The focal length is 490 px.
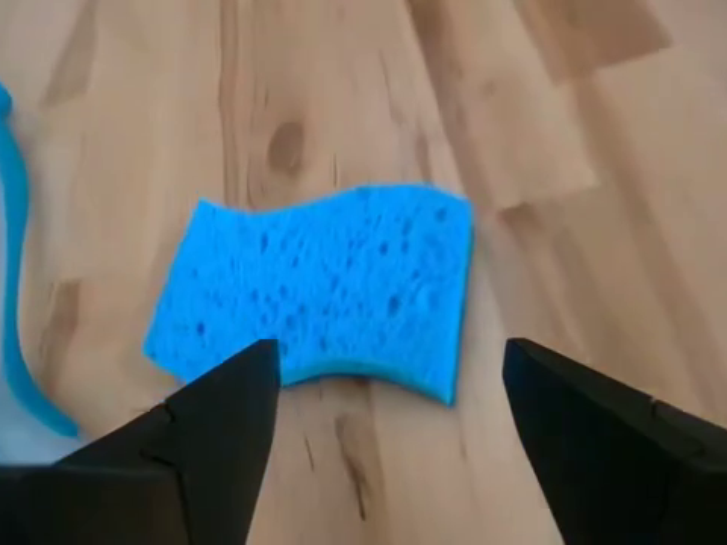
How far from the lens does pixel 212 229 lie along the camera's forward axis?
0.590 ft

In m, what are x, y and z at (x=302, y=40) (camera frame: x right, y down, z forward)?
(-0.031, -0.116, 0.243)

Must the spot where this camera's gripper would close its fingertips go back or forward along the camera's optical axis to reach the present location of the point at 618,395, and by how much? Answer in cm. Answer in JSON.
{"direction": "back", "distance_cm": 3.3}

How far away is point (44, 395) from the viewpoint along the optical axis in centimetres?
18.6

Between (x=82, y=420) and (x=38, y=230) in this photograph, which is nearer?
(x=82, y=420)

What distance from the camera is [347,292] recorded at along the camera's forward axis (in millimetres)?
154

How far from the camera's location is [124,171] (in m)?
0.233

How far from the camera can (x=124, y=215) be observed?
0.722 feet

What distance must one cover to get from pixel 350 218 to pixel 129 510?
0.127 m

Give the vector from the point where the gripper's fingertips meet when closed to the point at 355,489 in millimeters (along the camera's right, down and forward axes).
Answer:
(-11, 45, 34)

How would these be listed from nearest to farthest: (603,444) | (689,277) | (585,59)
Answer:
(603,444)
(689,277)
(585,59)

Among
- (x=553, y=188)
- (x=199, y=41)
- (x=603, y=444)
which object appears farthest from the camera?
(x=199, y=41)

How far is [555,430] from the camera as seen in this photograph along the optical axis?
8.5 centimetres

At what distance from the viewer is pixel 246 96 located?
235 millimetres

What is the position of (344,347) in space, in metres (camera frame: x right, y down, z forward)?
(-0.006, 0.022, 0.146)

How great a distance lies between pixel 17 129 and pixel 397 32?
222mm

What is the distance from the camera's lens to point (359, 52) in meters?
0.228

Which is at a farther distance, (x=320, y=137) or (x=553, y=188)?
(x=320, y=137)

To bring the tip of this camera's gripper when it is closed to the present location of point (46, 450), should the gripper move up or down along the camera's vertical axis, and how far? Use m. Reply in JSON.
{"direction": "down", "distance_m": 0.037}

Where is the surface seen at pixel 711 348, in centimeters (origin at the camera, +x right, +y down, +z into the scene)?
(9.6, 2.1, 13.6)

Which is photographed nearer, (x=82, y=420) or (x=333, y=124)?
(x=82, y=420)

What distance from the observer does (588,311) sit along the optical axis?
0.149 m

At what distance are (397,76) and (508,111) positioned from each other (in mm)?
53

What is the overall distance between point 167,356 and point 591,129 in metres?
0.168

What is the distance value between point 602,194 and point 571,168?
0.047 ft

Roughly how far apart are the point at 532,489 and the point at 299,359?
0.244ft

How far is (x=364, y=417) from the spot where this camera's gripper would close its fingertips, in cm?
5.1
